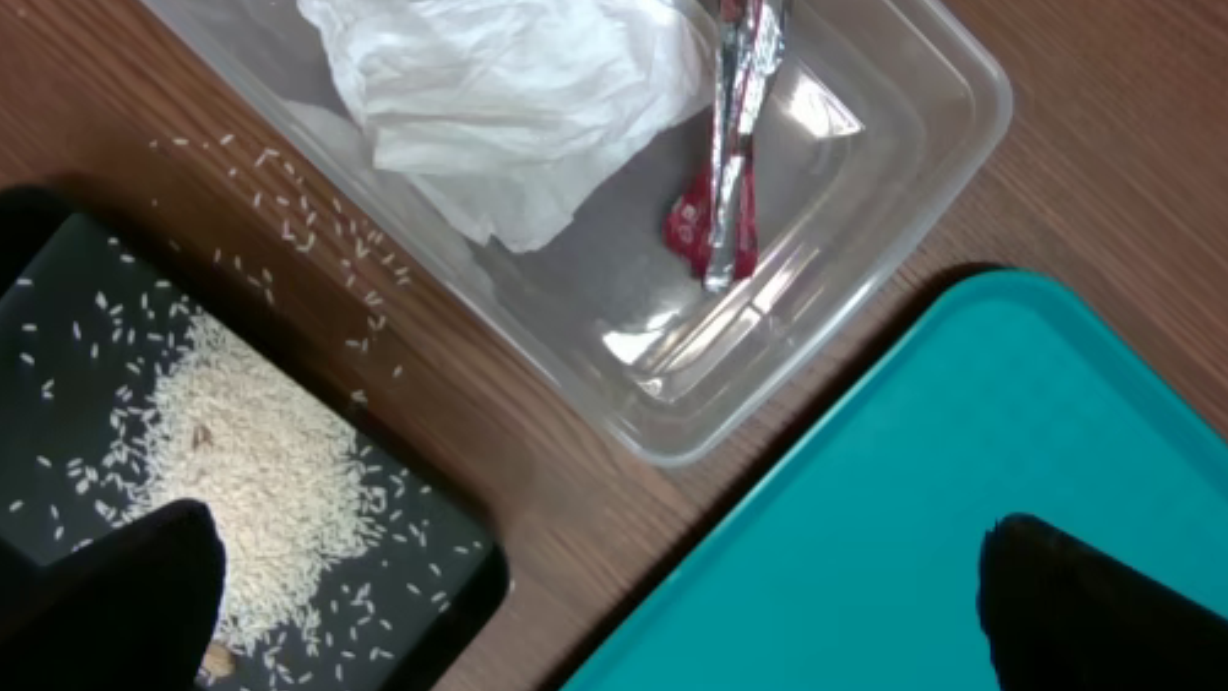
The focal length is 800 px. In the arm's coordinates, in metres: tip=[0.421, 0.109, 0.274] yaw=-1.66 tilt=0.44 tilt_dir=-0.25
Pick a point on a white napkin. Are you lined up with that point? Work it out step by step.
White napkin: at (518, 42)
Going straight down, the gripper lands at: (563, 323)
Error right in the image ≈ -0.020 m
Error up in the image ≈ 0.120 m
Image right, in the arm's axes = (cos(yaw), sin(yaw)) = (cos(-1.66), sin(-1.66)) = (-0.089, -0.996)
Image up, in the arm's axes = (-sin(yaw), cos(yaw)) = (0.996, -0.089)
Move = error right × image right + error up × image up = -0.020 × (-0.089, -0.996) + 0.120 × (0.996, -0.089) = (0.121, 0.009) m
Goal = tip + move = (0.421, 0.109) + (0.121, 0.009) = (0.542, 0.118) m
Length of the move = √(0.121² + 0.009²) = 0.121 m
Lined up (within 0.02 m)? 0.121 ≥ 0.02, so no
